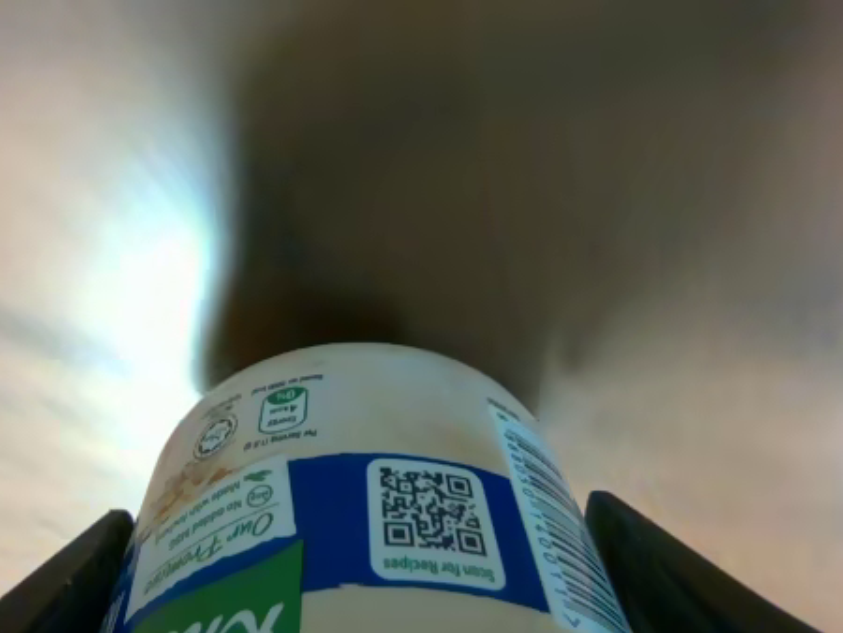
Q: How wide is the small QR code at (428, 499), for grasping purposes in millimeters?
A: 11
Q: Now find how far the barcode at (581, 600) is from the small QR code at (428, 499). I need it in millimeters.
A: 19
